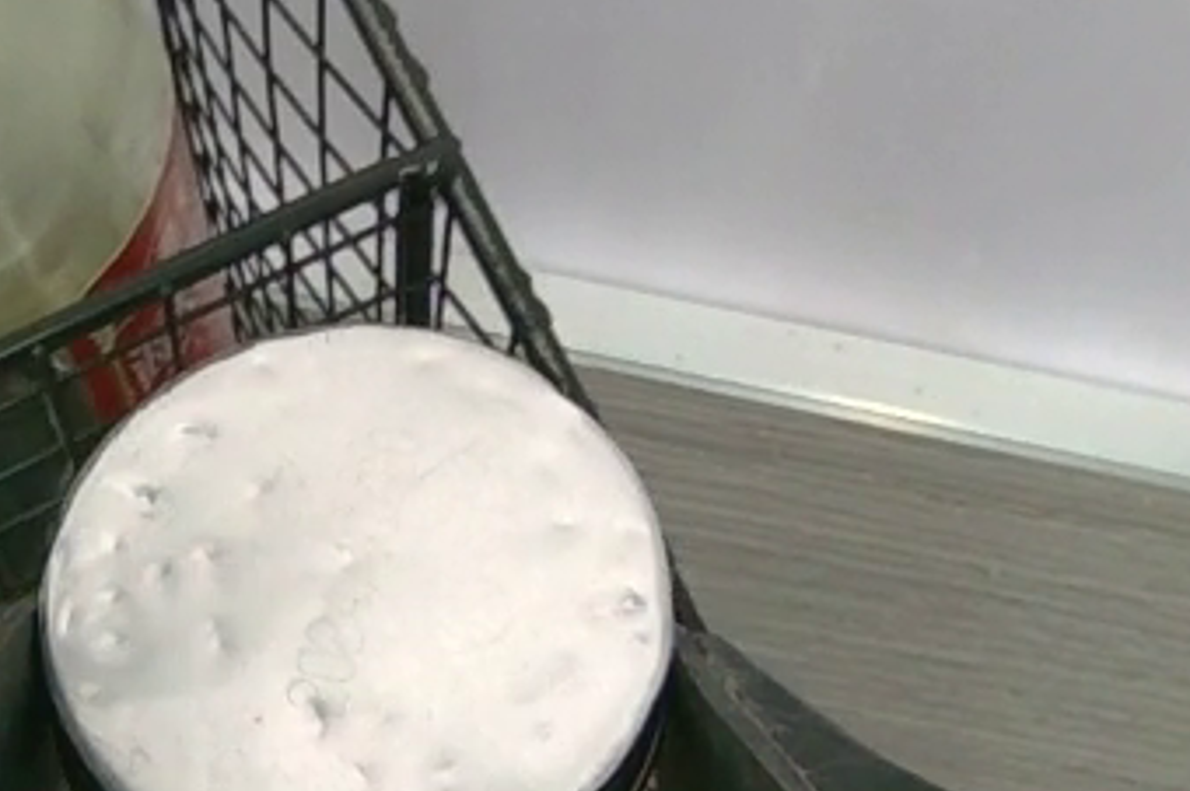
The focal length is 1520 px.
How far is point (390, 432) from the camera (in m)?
0.126
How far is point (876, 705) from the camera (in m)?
0.324
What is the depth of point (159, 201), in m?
0.153
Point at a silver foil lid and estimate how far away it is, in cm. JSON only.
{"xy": [355, 586], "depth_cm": 12.0}
